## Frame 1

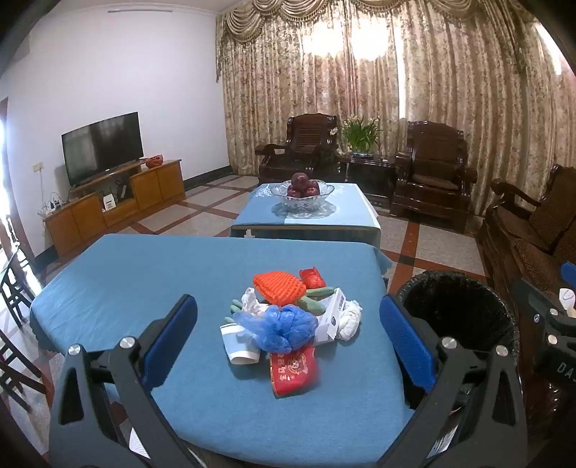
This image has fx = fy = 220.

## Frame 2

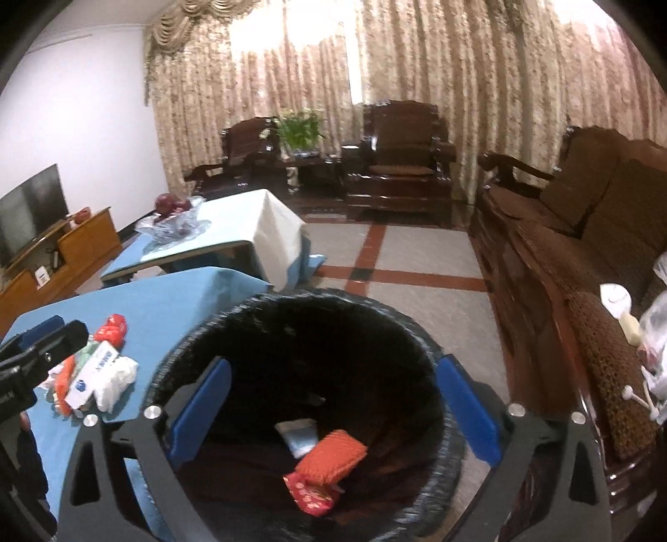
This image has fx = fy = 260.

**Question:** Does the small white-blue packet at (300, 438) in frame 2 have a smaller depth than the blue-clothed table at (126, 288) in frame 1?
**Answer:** Yes

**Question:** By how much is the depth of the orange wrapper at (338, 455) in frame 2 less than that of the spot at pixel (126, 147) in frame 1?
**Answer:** 1.798 meters

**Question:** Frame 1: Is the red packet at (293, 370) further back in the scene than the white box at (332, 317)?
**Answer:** No

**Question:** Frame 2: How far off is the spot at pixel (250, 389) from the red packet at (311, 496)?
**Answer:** 0.206 meters

